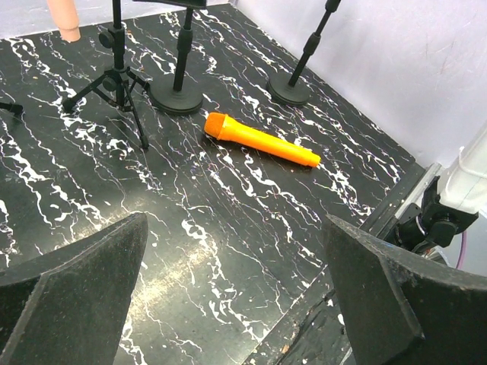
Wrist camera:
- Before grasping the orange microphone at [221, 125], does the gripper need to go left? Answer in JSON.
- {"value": true}
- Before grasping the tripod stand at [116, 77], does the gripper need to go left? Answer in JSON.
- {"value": true}
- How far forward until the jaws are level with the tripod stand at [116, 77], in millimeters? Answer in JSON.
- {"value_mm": 344}
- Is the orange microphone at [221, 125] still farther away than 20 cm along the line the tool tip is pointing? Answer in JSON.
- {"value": true}
